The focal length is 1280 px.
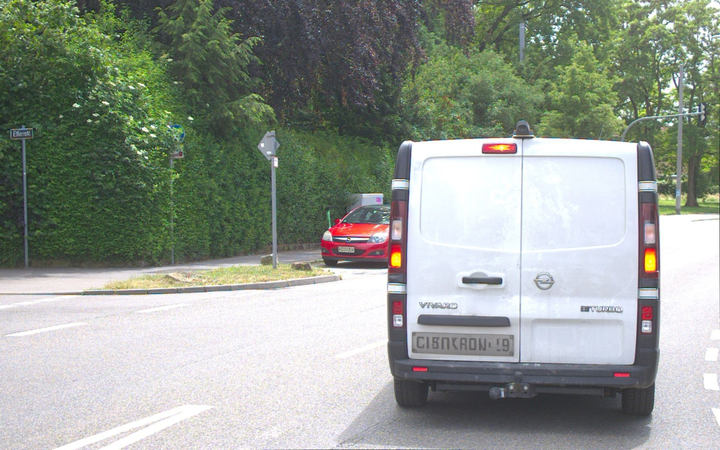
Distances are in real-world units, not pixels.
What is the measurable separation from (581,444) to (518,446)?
0.43 metres

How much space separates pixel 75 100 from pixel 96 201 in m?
2.11

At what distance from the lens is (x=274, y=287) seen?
22856 mm

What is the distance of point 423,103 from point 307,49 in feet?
39.1

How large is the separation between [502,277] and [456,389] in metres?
0.80

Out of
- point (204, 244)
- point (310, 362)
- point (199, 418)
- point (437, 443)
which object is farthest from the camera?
point (204, 244)

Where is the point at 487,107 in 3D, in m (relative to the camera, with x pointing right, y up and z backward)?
(4.93, 4.26, -48.71)

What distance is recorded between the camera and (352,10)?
32.8 metres

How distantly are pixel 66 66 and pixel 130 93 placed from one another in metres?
1.48

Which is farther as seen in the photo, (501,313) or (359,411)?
(359,411)

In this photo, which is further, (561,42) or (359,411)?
(561,42)

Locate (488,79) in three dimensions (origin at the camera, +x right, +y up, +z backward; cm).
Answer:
(490, 527, -4824)

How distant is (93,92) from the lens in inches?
1046

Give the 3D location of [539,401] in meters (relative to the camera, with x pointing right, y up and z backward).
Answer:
(1.16, -1.15, -8.22)

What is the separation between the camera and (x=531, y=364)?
8332mm

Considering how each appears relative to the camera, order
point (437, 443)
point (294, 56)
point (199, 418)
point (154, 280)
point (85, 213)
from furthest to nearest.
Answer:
point (294, 56) > point (85, 213) > point (154, 280) > point (199, 418) > point (437, 443)

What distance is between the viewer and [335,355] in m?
12.3

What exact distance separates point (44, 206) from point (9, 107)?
2.09 meters

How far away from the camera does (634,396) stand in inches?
323

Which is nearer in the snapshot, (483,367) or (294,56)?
(483,367)

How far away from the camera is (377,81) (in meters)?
35.7

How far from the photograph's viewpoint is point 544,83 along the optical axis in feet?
172

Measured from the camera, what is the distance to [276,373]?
1104 centimetres
